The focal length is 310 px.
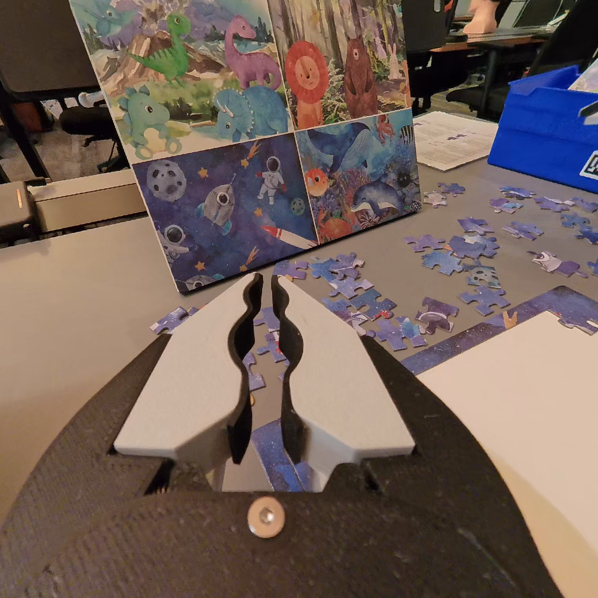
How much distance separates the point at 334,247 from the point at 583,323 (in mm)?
212

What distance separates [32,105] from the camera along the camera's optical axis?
8.972 ft

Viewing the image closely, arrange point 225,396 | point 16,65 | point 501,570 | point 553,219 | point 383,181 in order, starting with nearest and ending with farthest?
point 501,570, point 225,396, point 16,65, point 383,181, point 553,219

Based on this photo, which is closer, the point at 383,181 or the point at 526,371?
the point at 526,371

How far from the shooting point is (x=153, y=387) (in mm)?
74

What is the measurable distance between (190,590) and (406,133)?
0.415 metres

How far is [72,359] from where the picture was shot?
0.218 metres

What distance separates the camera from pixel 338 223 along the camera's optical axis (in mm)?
339

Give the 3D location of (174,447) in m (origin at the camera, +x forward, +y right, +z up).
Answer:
(0.061, -0.026, -0.031)

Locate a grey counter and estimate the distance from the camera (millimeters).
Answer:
(22,336), 231 millimeters

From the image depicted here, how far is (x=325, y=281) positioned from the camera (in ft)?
0.967

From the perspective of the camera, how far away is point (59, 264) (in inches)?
11.87

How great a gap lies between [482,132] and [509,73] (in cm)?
215.5

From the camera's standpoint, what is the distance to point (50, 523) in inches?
1.90

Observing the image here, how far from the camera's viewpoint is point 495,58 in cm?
183.5

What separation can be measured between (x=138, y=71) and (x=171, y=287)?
16.9 cm

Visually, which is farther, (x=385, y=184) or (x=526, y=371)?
(x=385, y=184)

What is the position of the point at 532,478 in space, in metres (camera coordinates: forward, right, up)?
(0.177, 0.124, -0.097)
